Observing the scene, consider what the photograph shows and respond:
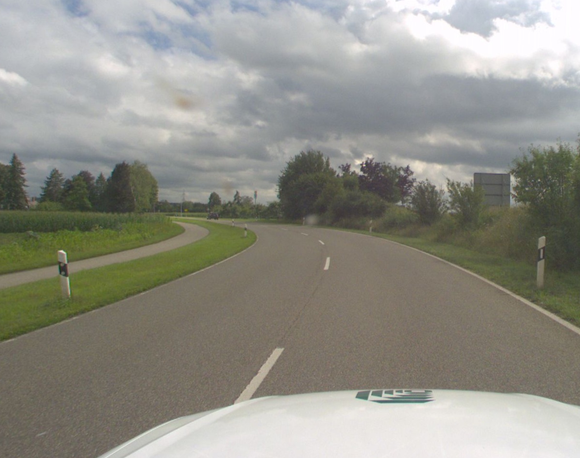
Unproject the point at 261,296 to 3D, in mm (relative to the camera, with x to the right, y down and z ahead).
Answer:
(-459, 1309, 9524)

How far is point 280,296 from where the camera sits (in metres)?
9.27

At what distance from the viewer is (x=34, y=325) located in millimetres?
7974

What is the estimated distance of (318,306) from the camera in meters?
8.18

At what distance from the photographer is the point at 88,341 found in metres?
6.92

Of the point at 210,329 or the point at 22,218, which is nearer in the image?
the point at 210,329

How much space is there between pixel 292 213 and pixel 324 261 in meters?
65.8

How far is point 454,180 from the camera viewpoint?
24375 mm

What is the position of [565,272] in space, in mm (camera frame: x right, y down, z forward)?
(6816, 1087, 10463)

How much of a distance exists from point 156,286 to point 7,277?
6726mm

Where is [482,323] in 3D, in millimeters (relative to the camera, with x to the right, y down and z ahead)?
(2645, 1290, 6030)

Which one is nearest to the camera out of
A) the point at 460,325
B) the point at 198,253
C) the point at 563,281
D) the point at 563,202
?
the point at 460,325

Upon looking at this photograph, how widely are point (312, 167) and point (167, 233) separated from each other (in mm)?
39298

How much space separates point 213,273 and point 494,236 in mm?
11397

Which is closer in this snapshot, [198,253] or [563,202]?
[563,202]

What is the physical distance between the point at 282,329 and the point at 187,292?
178 inches

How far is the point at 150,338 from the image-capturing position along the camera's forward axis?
22.2 ft

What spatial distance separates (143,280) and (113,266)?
17.4 feet

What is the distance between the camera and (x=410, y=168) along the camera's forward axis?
172ft

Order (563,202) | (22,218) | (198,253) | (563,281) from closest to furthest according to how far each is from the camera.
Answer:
(563,281), (563,202), (198,253), (22,218)

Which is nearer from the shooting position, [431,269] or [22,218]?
[431,269]

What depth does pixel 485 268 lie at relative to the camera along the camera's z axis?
11433mm

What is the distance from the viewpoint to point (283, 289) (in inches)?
404
